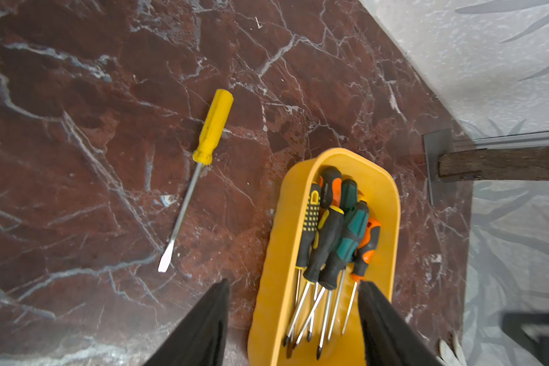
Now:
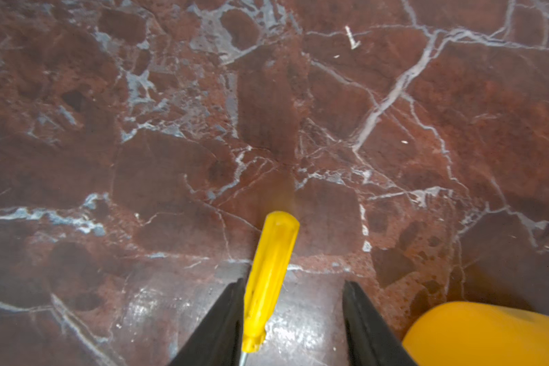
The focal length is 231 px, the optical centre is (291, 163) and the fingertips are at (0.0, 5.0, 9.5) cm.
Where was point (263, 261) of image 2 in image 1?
[215, 109]
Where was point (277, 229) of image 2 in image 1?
[223, 95]
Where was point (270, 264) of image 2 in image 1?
[219, 111]
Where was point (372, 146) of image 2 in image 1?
[267, 77]
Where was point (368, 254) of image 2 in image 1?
[265, 132]
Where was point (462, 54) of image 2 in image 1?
[306, 48]
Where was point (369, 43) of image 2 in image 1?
[266, 28]
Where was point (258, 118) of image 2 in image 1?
[211, 45]
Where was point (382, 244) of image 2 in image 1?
[272, 129]
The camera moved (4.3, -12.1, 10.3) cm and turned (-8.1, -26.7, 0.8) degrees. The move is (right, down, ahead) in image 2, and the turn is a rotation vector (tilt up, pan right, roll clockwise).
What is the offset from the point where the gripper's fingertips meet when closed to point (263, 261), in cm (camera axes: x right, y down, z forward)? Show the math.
In image 1: (215, 109)
Lens distortion: small
Without the rotation = (215, 109) rotated by (8.1, 26.7, -0.8) degrees = (324, 76)
Disparity in y = 76 − 261 = -185 px
Pixels from centre = 76 − 163 = -87 px
Depth = (focal length × move down − pixels from centre × move ahead) ÷ disparity = (231 × (-12.1) − (-87) × 10.3) ÷ (-185) = (-2795.1 − (-896.1)) ÷ (-185) = -1899 ÷ (-185) = 10.3 cm
Right of the camera ≈ -1.3 cm
Down from the camera ≈ 4.1 cm
Offset = (right, down, depth) − fingertips = (-1.3, 4.1, 10.3) − (0.0, 5.0, 9.5) = (-1.3, -0.9, 0.8) cm
If I closed now, would that point be between the fingertips? maybe
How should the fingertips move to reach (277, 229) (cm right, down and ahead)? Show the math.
In image 1: (223, 95)
Lens distortion: small
Without the rotation = (223, 95) rotated by (8.1, 26.7, -0.8) degrees = (331, 60)
Disparity in y = 60 − 229 = -169 px
Pixels from centre = 60 − 163 = -103 px
Depth = (focal length × move down − pixels from centre × move ahead) ÷ disparity = (231 × (-12.1) − (-103) × 10.3) ÷ (-169) = (-2795.1 − (-1060.9)) ÷ (-169) = -1734.2 ÷ (-169) = 10.3 cm
Right of the camera ≈ -0.6 cm
Down from the camera ≈ 2.7 cm
Offset = (right, down, depth) − fingertips = (-0.6, 2.7, 10.3) − (0.0, 5.0, 9.5) = (-0.6, -2.3, 0.8) cm
If I closed now, would that point be between the fingertips? no
